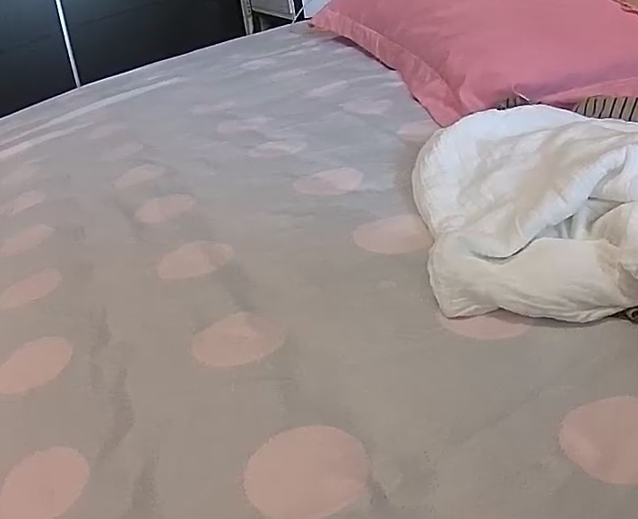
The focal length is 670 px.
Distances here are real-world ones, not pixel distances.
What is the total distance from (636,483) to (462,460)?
0.094 metres

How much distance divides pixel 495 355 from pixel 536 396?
0.047 meters

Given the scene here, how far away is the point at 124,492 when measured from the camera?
1.174ft

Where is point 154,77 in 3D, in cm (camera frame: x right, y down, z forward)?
(-33.4, -37.1, 128.8)

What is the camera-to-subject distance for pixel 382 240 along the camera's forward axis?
0.561m

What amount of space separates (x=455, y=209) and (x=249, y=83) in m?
0.654

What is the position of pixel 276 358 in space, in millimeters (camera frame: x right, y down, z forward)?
(-29, 65, 444)

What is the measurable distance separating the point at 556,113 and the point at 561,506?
1.414 ft

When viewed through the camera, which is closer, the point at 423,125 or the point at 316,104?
the point at 423,125

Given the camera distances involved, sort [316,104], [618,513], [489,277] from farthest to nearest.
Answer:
[316,104]
[489,277]
[618,513]

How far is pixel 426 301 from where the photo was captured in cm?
47.4

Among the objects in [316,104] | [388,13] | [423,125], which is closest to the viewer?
[423,125]

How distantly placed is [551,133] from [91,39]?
74.47 inches

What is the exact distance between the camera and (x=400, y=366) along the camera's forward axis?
0.415 metres

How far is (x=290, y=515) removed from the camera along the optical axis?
1.067ft

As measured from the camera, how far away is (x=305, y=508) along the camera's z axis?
12.92 inches

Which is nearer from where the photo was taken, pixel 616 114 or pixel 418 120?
pixel 616 114

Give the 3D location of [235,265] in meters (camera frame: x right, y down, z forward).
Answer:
(-0.071, 0.004, 0.564)

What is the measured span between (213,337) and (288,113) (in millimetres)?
510

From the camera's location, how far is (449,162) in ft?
1.927

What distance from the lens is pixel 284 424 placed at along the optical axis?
386mm

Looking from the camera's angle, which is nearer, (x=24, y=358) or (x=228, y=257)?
(x=24, y=358)

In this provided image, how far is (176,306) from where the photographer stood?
20.58 inches
